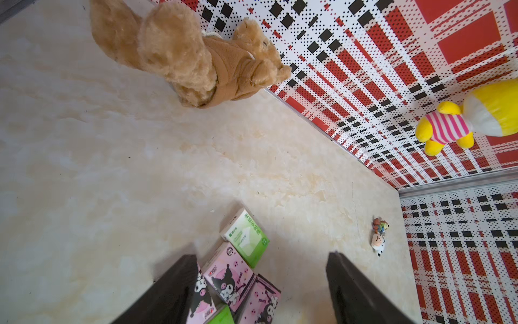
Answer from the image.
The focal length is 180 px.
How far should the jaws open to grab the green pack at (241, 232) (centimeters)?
Roughly 5.1 cm.
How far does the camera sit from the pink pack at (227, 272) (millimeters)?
Roughly 264 mm.
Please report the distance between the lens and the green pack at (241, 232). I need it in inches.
Roughly 11.6 in.
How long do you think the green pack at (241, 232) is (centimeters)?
Roughly 7.6 cm.
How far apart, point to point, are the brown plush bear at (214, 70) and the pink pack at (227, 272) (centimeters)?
Roughly 27.7 cm.
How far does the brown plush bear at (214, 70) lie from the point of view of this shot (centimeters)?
Roughly 26.6 cm.
